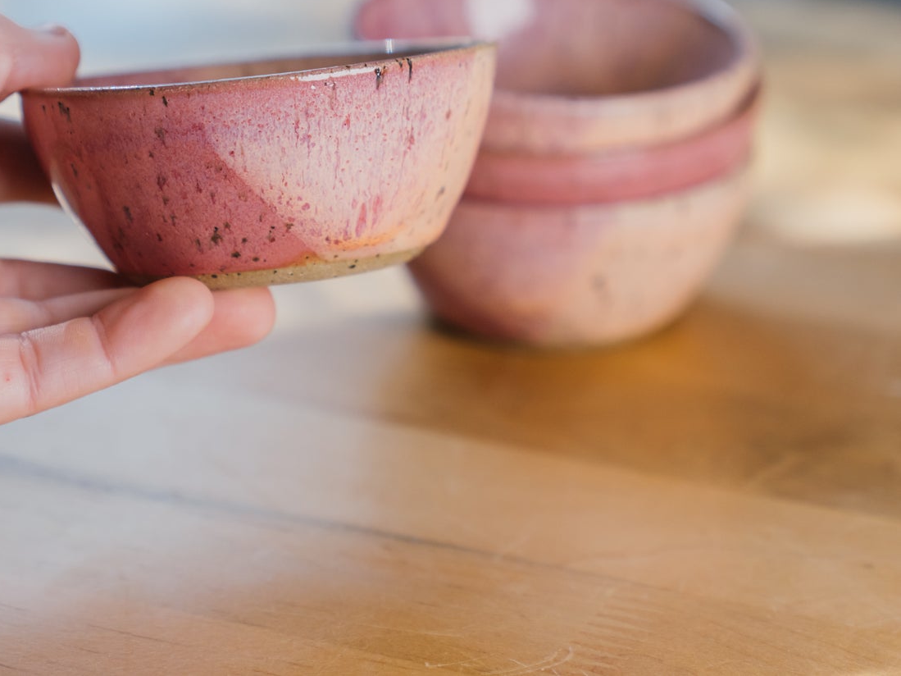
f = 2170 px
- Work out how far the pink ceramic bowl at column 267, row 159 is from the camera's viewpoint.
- 495 millimeters, roughly.
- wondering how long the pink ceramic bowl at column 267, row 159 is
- Roughly 100 millimeters at its longest.
